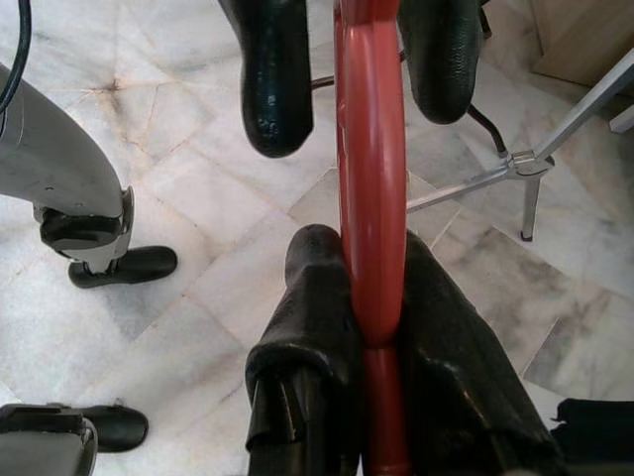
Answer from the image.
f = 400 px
- How far is the spot at pixel (x=84, y=23) from me, looking through this camera? Round it.
- Looks like 94cm.
- How far is the spot at pixel (x=352, y=261) from me, looking through this camera? Round it.
- Looks like 6cm.
- How far is the spot at pixel (x=232, y=288) from me, looking through this camera? Round it.
- Looks like 80cm.
- How far is the spot at pixel (x=368, y=396) from me, looking through this camera? Round it.
- Looks like 6cm.
